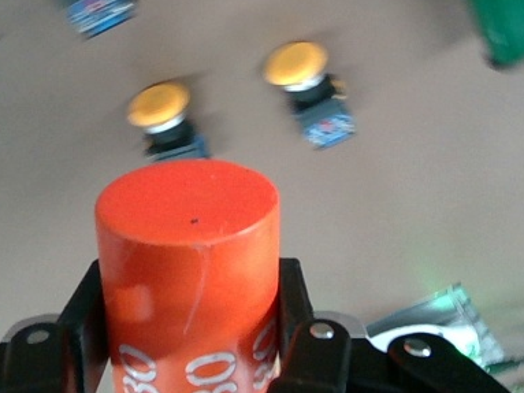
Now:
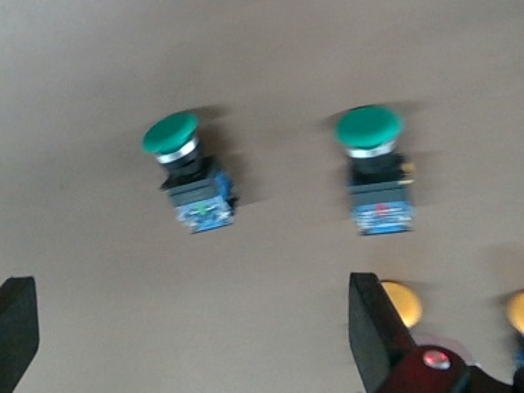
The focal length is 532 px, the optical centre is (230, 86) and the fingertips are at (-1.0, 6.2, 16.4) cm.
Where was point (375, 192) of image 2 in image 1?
out of view
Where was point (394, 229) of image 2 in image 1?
[116, 20]
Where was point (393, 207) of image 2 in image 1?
out of view
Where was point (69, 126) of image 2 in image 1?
out of view
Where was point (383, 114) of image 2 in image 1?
out of view
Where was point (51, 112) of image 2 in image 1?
out of view
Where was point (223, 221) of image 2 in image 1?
out of view
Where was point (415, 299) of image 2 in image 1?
[182, 93]
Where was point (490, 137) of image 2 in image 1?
out of view
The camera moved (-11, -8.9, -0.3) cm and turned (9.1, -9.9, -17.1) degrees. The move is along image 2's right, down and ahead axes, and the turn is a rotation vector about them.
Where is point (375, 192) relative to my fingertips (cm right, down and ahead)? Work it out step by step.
Match in image 1: out of view, so can't triangulate
Depth by eye ≈ 32.6 cm
Right of the camera = (x - centre x) · depth / focal length = (375 - 230) · 32.6 / 532 = 8.9 cm
Down from the camera = (y - centre y) · depth / focal length = (192 - 86) · 32.6 / 532 = 6.5 cm
From the fingertips = (right, down, depth) - fingertips = (8.9, 6.5, 32.6) - (-1.0, 6.2, 16.4) = (9.9, 0.3, 16.2) cm
Between the fingers? no
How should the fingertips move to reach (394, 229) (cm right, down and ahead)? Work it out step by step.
Match in image 1: (116, 20)
Lens distortion: small
Without the rotation = (116, 20) rotated by (-9.1, 9.9, 17.1) degrees = (220, 88)
Parallax in x = 220 - 394 = -174 px
Pixels from centre = 220 - 230 = -10 px
Depth = (focal length · move right - pixels from centre · move ahead) / parallax = (532 · (-11) - (-10) · (-0.3)) / (-174) = (-5852 - 3) / (-174) = -5855 / (-174) = 33.6 cm
Right of the camera ≈ 10.5 cm
Down from the camera ≈ 9.1 cm
From the fingertips = (right, down, depth) - fingertips = (10.5, 9.1, 33.6) - (-1.0, 6.2, 16.4) = (11.5, 2.9, 17.2) cm
Between the fingers? no
